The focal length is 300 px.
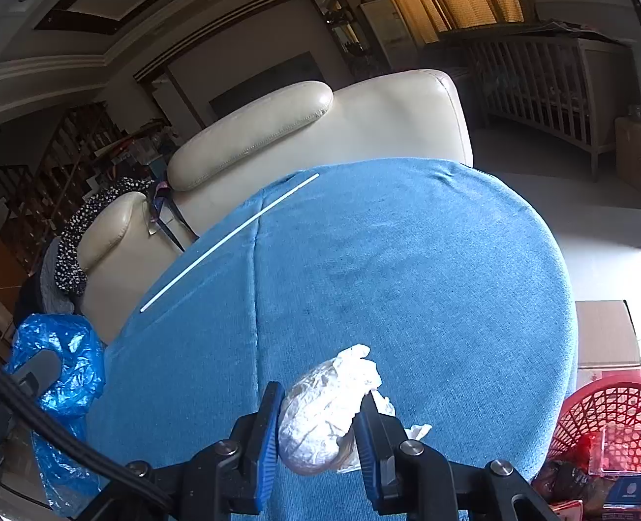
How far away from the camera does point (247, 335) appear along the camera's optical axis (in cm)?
39.9

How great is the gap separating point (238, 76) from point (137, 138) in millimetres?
1869

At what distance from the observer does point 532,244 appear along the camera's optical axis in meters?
0.31

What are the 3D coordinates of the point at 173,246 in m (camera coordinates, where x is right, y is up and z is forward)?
(-0.481, 0.059, 0.917)

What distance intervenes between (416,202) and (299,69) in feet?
14.65

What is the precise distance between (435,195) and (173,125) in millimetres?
4827

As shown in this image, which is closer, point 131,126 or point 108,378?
point 108,378

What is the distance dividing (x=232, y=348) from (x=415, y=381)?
25.4 centimetres

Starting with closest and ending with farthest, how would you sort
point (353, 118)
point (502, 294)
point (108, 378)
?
point (502, 294) → point (108, 378) → point (353, 118)

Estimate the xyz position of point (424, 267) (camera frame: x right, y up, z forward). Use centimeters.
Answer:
(12.8, -0.6, 35.8)

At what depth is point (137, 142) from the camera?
2.89 metres

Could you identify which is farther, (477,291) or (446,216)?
(446,216)

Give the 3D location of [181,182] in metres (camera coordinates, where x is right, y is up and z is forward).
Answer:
(-0.402, 0.242, 0.809)

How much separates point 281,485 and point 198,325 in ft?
1.06

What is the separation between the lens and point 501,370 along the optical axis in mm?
218

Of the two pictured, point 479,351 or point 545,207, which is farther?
point 545,207

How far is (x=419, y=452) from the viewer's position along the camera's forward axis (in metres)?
0.07

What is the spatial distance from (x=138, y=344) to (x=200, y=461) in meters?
0.59

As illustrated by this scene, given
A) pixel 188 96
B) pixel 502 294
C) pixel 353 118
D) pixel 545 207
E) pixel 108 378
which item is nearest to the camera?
pixel 502 294

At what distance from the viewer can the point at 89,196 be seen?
9.265ft

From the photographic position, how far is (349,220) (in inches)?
20.71

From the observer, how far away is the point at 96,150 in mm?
3197

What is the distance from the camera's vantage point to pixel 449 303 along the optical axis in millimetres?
301
